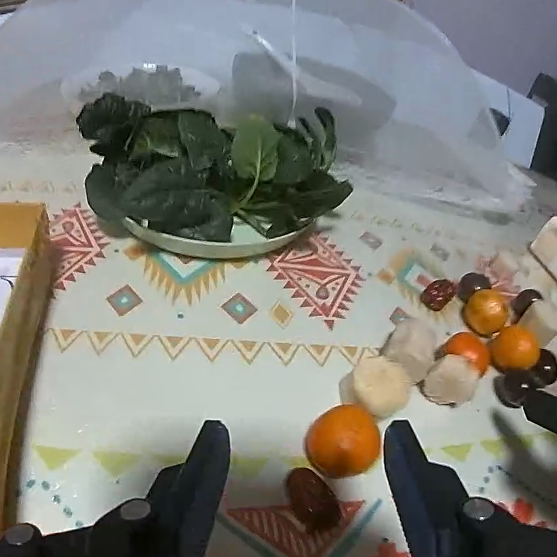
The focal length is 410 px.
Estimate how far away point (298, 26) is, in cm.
32.6
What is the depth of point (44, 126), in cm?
31.8
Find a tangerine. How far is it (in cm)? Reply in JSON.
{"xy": [343, 442], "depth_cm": 17.7}
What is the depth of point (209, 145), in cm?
24.5
